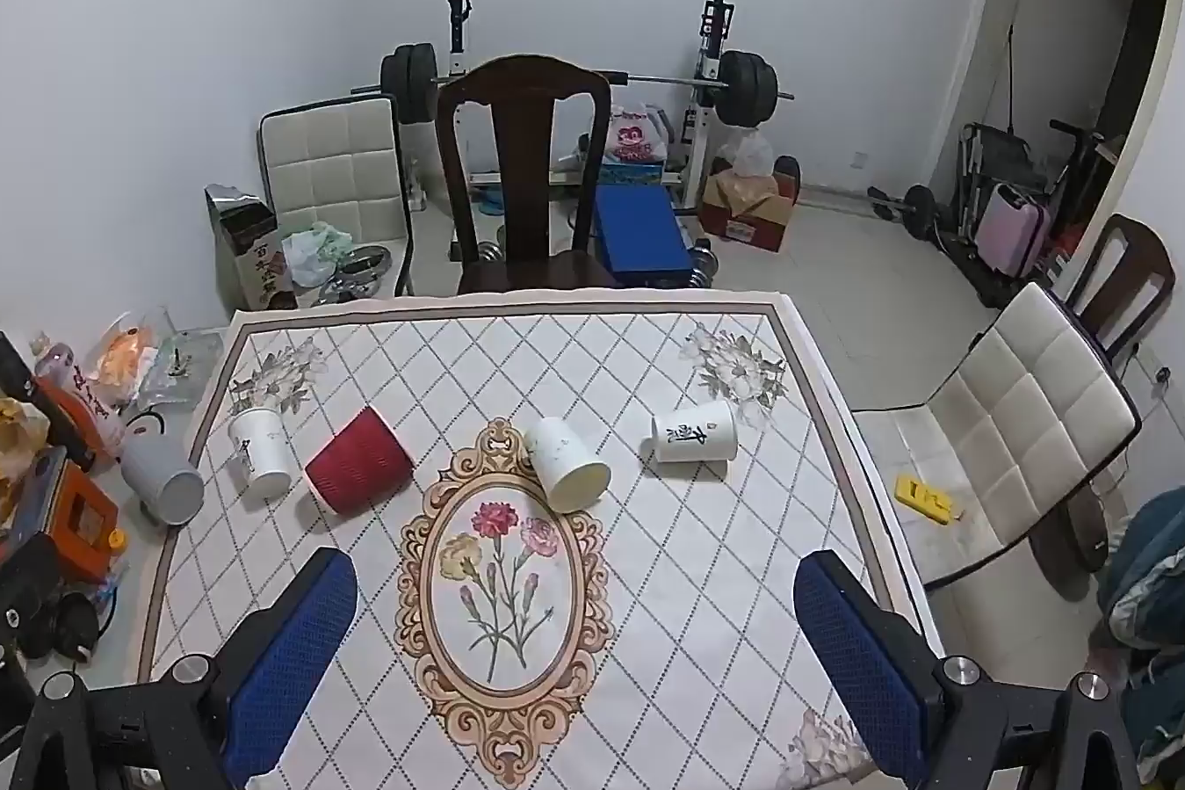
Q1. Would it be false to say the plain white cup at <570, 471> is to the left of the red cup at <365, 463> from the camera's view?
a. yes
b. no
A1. a

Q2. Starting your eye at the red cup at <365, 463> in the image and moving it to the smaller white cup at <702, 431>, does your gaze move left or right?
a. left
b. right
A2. b

